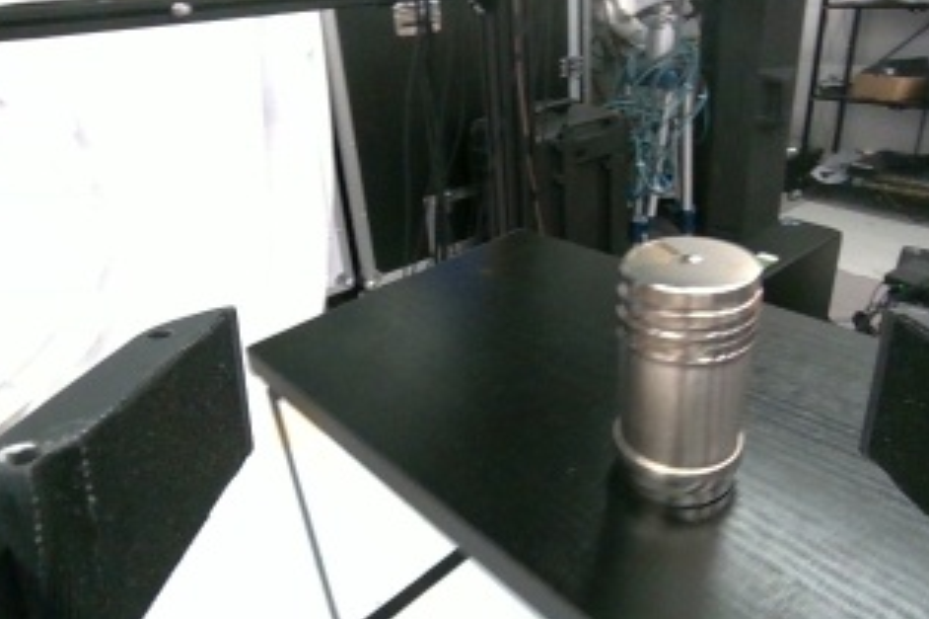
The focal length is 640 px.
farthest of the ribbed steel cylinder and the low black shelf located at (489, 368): the low black shelf
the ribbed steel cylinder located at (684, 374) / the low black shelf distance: 11.7 centimeters
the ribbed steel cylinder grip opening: 3.8 centimeters
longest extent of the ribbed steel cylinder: 9.0 centimeters
